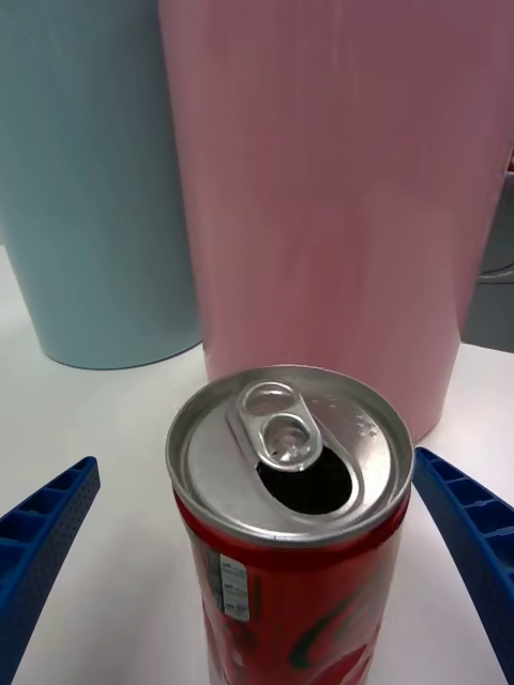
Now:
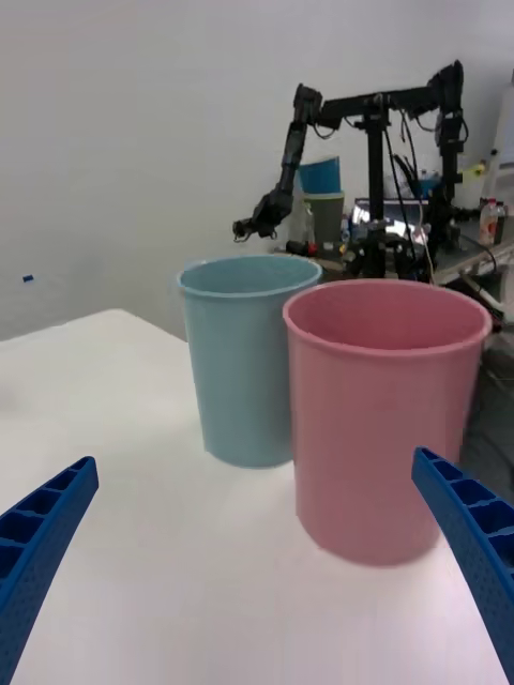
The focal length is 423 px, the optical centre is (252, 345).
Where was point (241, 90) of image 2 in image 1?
out of view
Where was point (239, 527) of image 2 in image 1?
[116, 454]
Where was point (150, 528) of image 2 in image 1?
out of view
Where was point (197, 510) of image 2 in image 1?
[32, 444]
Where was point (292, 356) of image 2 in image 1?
[176, 14]
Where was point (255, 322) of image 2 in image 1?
[89, 44]
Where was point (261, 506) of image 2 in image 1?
[153, 415]
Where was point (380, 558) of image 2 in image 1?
hidden
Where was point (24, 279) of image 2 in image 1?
out of view
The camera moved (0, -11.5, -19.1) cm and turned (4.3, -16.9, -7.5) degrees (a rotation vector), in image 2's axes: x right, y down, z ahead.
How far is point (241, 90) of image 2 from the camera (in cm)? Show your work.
Match in image 1: out of view, so can't triangulate
Depth ≈ 170.1 cm
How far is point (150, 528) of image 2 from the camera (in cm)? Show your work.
Match in image 1: out of view, so can't triangulate
Depth ≈ 43.5 cm
